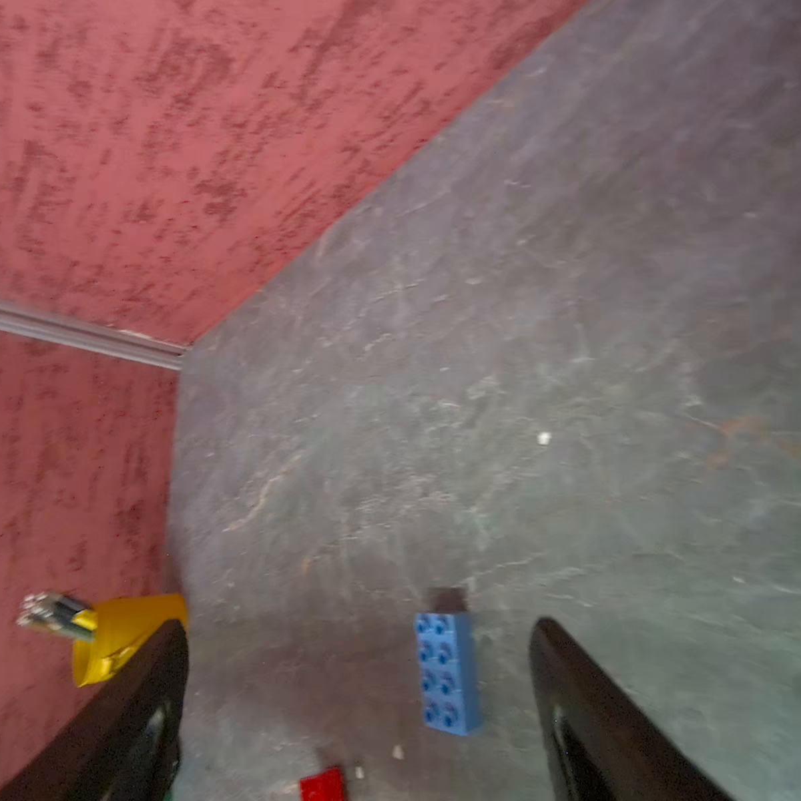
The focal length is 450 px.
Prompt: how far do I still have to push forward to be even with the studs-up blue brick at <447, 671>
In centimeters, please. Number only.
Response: 12.2

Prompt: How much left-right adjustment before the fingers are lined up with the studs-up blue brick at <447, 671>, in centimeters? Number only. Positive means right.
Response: 5.7

